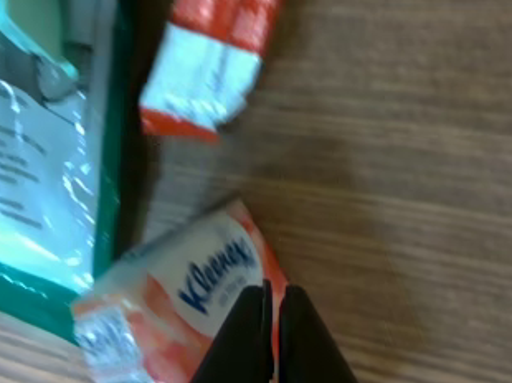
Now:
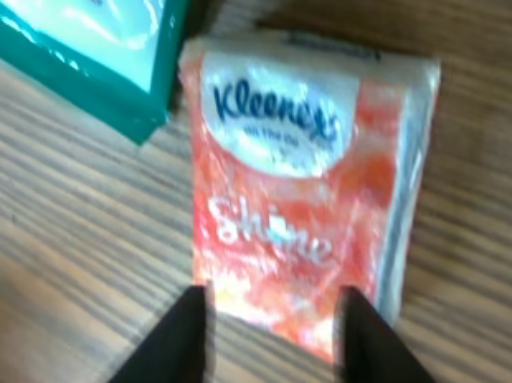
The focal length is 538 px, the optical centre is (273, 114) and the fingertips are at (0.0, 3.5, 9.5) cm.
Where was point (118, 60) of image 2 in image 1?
[59, 274]
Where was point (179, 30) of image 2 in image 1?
[111, 240]
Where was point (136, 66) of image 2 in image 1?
[76, 278]
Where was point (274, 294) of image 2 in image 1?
out of view
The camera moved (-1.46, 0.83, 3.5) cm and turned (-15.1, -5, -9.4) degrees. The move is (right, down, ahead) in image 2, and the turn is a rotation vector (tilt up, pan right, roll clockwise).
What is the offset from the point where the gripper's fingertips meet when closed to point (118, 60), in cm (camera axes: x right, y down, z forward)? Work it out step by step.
Match in image 1: (59, 274)
Lens distortion: small
Corrected for the turn = (59, 274) rotated by (15.1, 5, 9.4) degrees = (107, 95)
Shift in y = 95 − 60 = 35 px
Pixels from centre = 95 − 114 = -19 px
Depth = (focal length × move down − pixels from centre × move ahead) ÷ shift = (538 × 0.83 − (-19) × 3.5) ÷ 35 = (446.54 − (-66.5)) ÷ 35 = 513.04 ÷ 35 = 14.7 cm
Right of the camera = (x − centre x) × depth ÷ focal length = (118 − 273) × 14.7 ÷ 538 = -4.2 cm
Down from the camera = (y − centre y) × depth ÷ focal length = (60 − 114) × 14.7 ÷ 538 = -1.5 cm
From the fingertips = (right, down, depth) − fingertips = (-4.2, -1.5, 14.7) − (0.0, 3.5, 9.5) = (-4.2, -5.0, 5.2) cm
Between the fingers? no
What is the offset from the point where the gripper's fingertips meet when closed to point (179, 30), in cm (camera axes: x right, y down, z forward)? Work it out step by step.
Match in image 1: (111, 240)
Lens distortion: small
Corrected for the turn = (111, 240) rotated by (15.1, 5, 9.4) degrees = (158, 72)
Shift in y = 72 − 30 = 42 px
Pixels from centre = 72 − 114 = -42 px
Depth = (focal length × move down − pixels from centre × move ahead) ÷ shift = (538 × 0.83 − (-42) × 3.5) ÷ 42 = (446.54 − (-147)) ÷ 42 = 593.54 ÷ 42 = 14.1 cm
Right of the camera = (x − centre x) × depth ÷ focal length = (179 − 273) × 14.1 ÷ 538 = -2.5 cm
Down from the camera = (y − centre y) × depth ÷ focal length = (30 − 114) × 14.1 ÷ 538 = -2.2 cm
From the fingertips = (right, down, depth) − fingertips = (-2.5, -2.2, 14.1) − (0.0, 3.5, 9.5) = (-2.5, -5.7, 4.6) cm
Between the fingers? no
